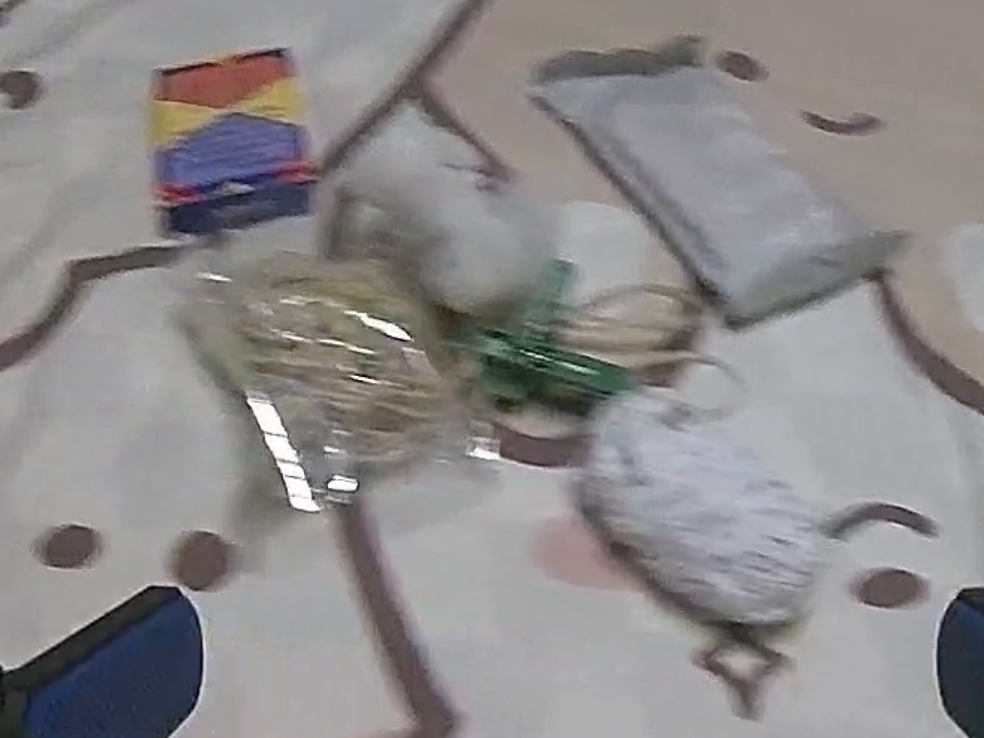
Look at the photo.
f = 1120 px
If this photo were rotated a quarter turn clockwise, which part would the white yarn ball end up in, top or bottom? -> bottom
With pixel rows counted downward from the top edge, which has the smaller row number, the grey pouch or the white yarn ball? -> the grey pouch
